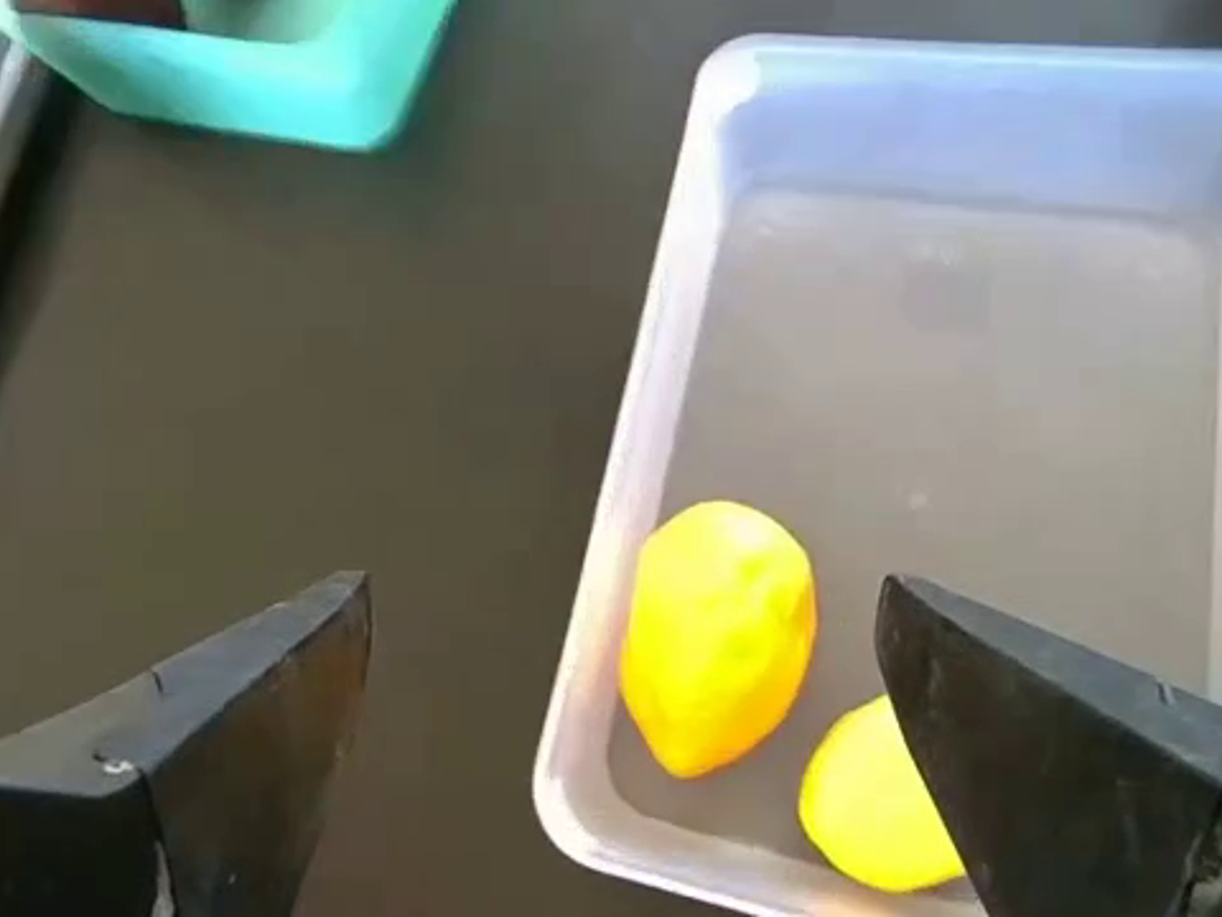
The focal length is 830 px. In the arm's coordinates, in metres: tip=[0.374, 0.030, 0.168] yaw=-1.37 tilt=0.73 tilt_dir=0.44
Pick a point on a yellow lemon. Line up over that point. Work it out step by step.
Yellow lemon: pixel (721, 610)
Where the gripper would land: (692, 691)
Error right in the picture ≈ 0.009 m
Error up in the picture ≈ 0.022 m
Picture right, in the arm's axes = (cos(yaw), sin(yaw)) = (cos(-1.37), sin(-1.37)) = (0.199, -0.980)
Picture up, in the arm's axes = (-sin(yaw), cos(yaw)) = (0.980, 0.199)
Move = error right × picture right + error up × picture up = 0.009 × (0.199, -0.980) + 0.022 × (0.980, 0.199) = (0.023, -0.004) m
New position = tip + move = (0.374, 0.030) + (0.023, -0.004) = (0.397, 0.026) m
Length of the move = √(0.023² + (-0.004)²) = 0.023 m
Lined up already (within 0.02 m)? 0.023 ≥ 0.02, so no
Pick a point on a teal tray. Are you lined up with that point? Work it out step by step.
Teal tray: pixel (299, 72)
Where the gripper would land: (692, 691)
Error right in the picture ≈ -0.135 m
Error up in the picture ≈ 0.231 m
Picture right, in the arm's axes = (cos(yaw), sin(yaw)) = (cos(-1.37), sin(-1.37)) = (0.199, -0.980)
Picture up, in the arm's axes = (-sin(yaw), cos(yaw)) = (0.980, 0.199)
Move = error right × picture right + error up × picture up = -0.135 × (0.199, -0.980) + 0.231 × (0.980, 0.199) = (0.200, 0.178) m
New position = tip + move = (0.374, 0.030) + (0.200, 0.178) = (0.574, 0.208) m
Length of the move = √(0.200² + 0.178²) = 0.268 m
Lined up (within 0.02 m)? 0.268 ≥ 0.02, so no
